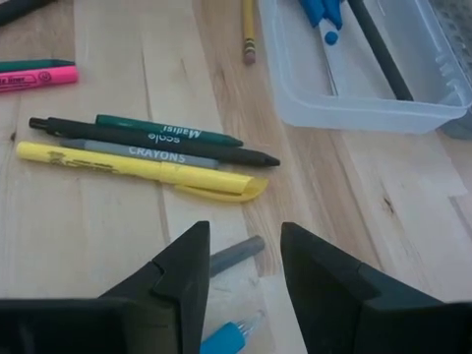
The Euclidean distance from the gripper fingertips to the black pen at (63, 128) is 4.9 in.
Getting the fingertips onto the grey pen at (154, 155) requires moving 1.8 in left, 0.2 in up and 3.1 in forward.
The lateral shift required before the jaws line up with the yellow highlighter at (220, 186) is 0.3 in left.
